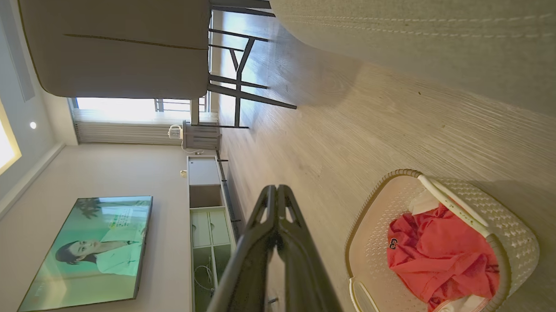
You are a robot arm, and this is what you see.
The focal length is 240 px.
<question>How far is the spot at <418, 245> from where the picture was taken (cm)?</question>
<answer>About 45.0 cm.</answer>
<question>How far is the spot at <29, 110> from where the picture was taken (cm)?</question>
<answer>About 270.5 cm.</answer>
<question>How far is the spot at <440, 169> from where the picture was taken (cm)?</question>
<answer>About 47.8 cm.</answer>
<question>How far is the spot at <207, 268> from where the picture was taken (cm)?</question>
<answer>About 192.3 cm.</answer>
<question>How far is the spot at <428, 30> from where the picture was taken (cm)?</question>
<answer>About 16.5 cm.</answer>
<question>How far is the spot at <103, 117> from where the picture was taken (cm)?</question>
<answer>About 312.0 cm.</answer>
